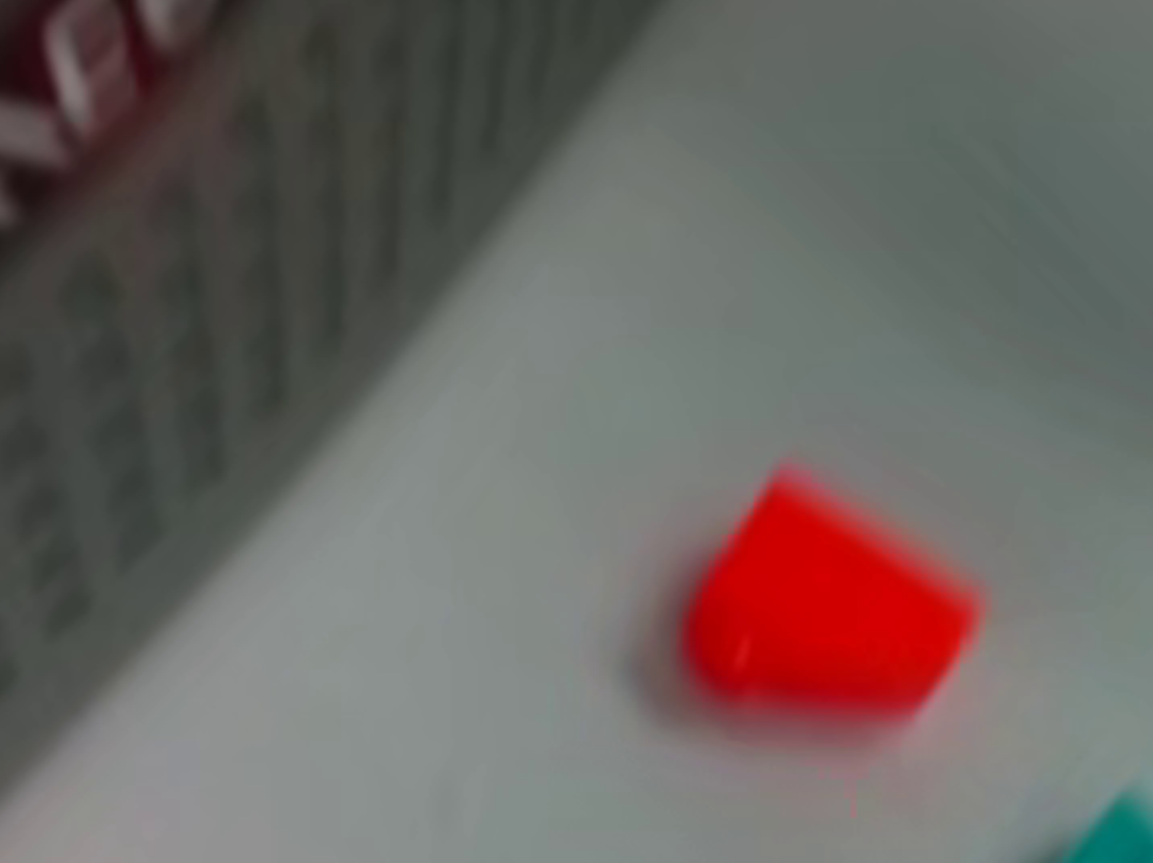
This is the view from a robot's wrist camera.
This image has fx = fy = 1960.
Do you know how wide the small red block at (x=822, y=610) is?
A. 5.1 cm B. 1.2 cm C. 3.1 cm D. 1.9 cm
C
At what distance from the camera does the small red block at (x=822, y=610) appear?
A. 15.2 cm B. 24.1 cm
B
